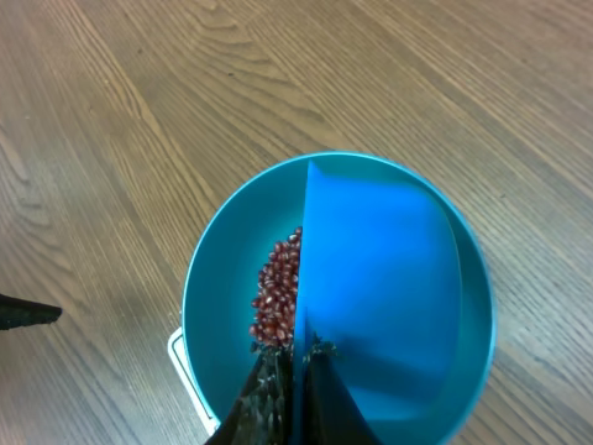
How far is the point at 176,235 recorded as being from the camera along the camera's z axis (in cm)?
36.9

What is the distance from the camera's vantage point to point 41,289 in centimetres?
41.6

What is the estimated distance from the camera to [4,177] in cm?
47.2

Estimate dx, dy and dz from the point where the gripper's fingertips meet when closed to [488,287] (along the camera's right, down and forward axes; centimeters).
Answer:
(8.6, -0.5, 8.5)

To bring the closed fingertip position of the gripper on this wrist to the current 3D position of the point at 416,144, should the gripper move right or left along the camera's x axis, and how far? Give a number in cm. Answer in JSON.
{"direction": "right", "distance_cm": 9.3}

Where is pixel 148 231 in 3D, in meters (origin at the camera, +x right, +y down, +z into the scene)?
(-0.139, 0.009, 0.380)

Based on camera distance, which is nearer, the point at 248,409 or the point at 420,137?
the point at 248,409

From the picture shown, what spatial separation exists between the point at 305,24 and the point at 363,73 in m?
0.082

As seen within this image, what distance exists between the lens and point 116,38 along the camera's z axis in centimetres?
45.4

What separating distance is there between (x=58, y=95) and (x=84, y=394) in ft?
1.085

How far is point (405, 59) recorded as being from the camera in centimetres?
33.2

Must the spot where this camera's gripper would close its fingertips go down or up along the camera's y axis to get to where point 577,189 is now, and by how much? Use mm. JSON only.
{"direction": "up", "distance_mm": 57}

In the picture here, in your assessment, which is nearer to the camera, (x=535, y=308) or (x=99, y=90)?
(x=535, y=308)

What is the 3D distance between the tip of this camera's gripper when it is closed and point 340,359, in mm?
10

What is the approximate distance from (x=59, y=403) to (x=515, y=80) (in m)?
0.481

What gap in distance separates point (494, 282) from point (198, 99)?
0.309 metres

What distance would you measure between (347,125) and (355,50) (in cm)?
7.2

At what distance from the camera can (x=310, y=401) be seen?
6.9 centimetres

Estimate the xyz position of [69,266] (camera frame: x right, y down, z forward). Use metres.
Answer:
(-0.229, 0.044, 0.407)

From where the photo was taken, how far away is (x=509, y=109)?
295 mm

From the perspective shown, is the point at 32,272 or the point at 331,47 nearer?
the point at 331,47

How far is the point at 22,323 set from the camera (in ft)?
0.796

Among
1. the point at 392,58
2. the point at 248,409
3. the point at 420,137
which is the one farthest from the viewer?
the point at 392,58

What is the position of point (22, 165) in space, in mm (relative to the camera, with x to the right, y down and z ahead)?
(-316, -66, 465)

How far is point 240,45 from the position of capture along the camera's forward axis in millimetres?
392

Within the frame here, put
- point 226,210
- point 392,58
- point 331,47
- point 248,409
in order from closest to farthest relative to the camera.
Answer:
point 248,409
point 226,210
point 392,58
point 331,47

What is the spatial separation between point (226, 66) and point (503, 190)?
0.903ft
